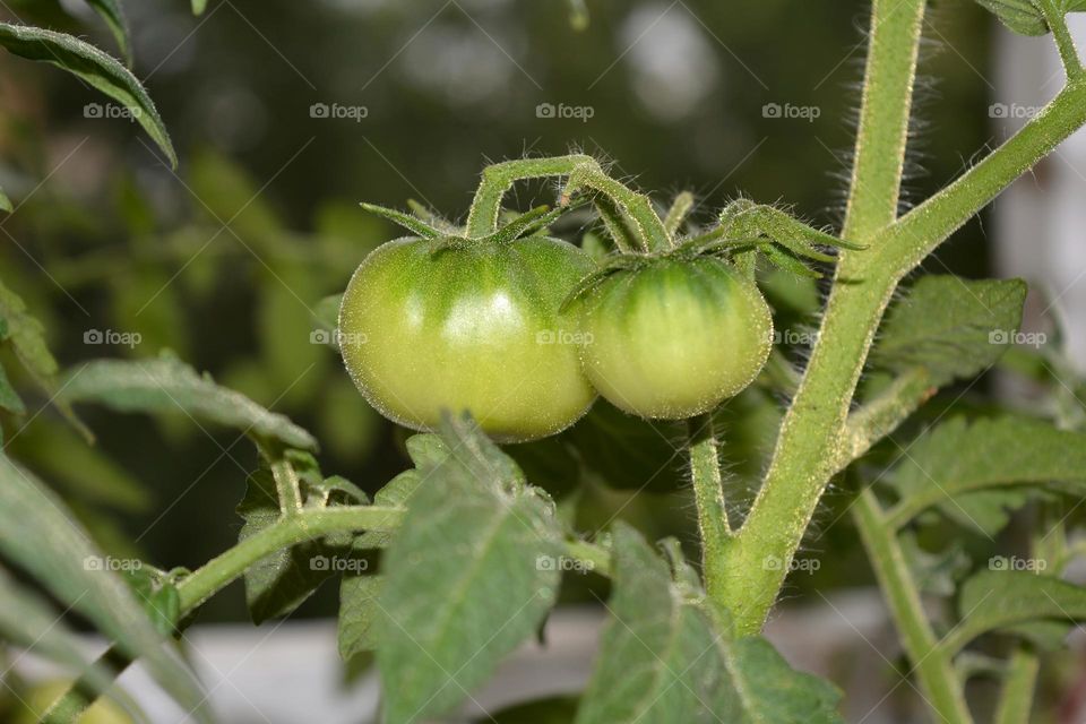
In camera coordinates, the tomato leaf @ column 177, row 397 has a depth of 28 cm.
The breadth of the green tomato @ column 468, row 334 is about 5 cm.
